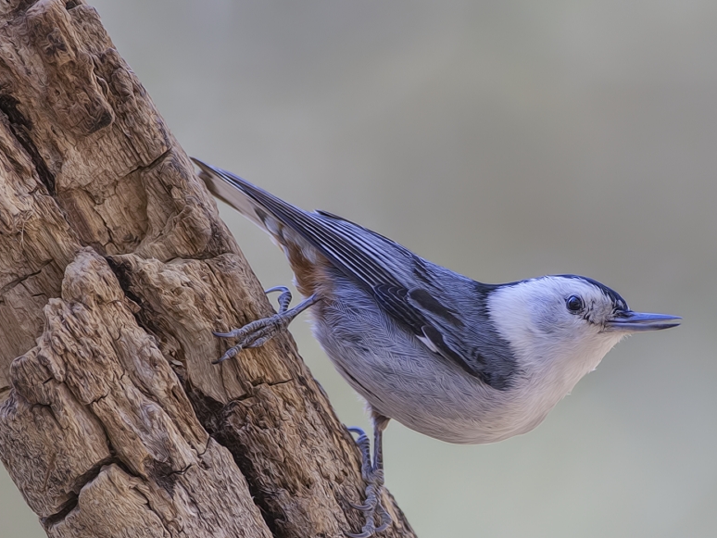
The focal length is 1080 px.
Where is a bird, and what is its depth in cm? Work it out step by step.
Pixel: (426, 332)
Opposite edges: (193, 159), (576, 382)
Span in pixels = √((576 - 193)² + (382 - 159)²) = 443 px
Physical span ≈ 12.0 cm
Depth = focal length × physical span / span in pixels = 1080 × 12.0 / 443 = 29.3 cm
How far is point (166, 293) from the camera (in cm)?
24.7
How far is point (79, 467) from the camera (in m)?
0.231
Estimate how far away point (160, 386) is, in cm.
23.9
